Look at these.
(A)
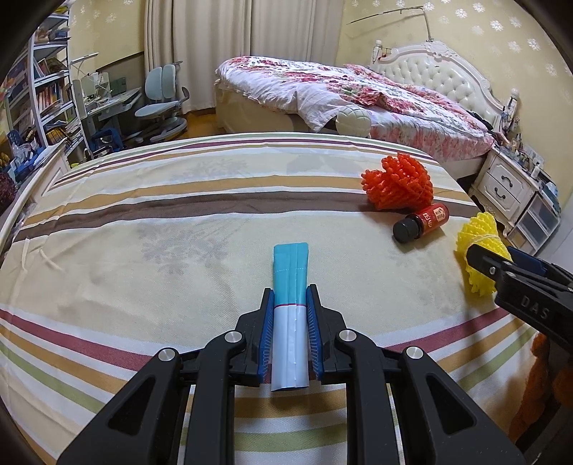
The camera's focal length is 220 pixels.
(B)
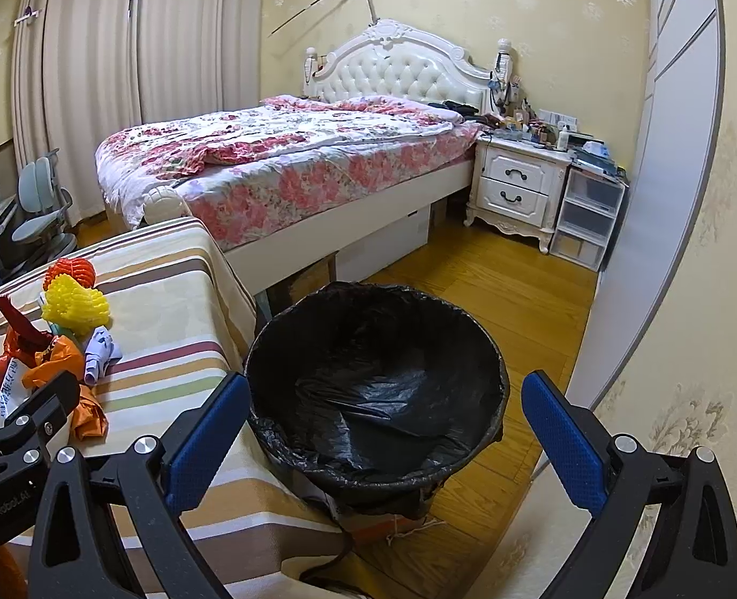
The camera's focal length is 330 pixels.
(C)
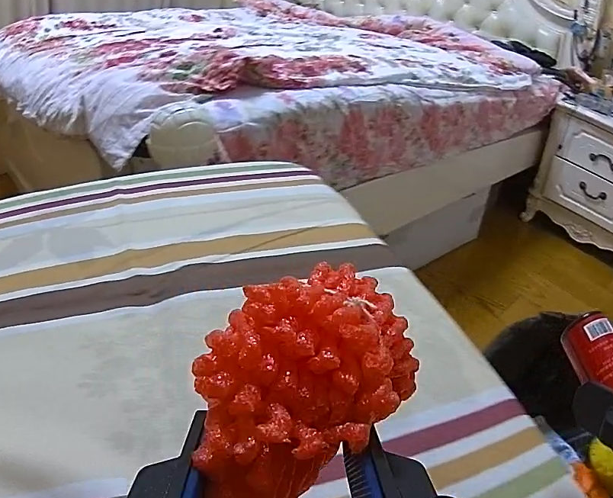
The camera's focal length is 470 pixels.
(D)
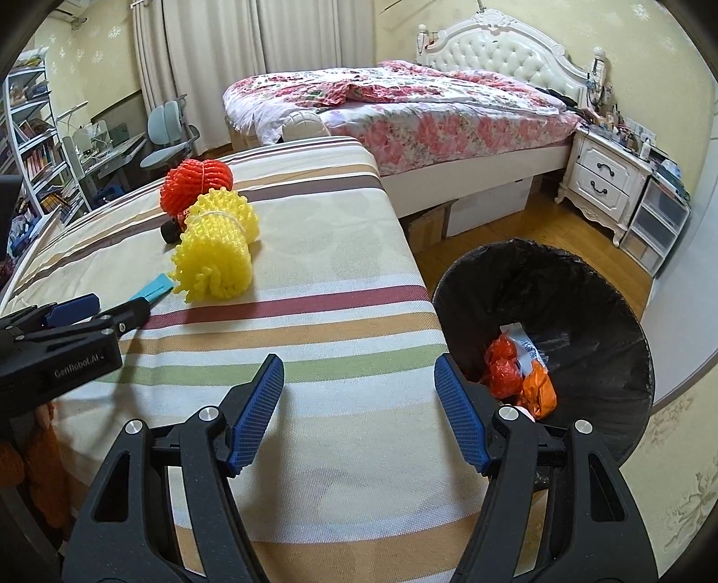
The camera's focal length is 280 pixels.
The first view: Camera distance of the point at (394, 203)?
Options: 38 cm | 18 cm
18 cm
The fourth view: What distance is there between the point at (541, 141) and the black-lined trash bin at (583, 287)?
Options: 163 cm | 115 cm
115 cm
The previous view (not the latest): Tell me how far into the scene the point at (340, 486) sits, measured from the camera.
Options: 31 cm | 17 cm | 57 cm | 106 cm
17 cm
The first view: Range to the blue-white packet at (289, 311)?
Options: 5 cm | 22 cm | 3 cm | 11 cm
11 cm
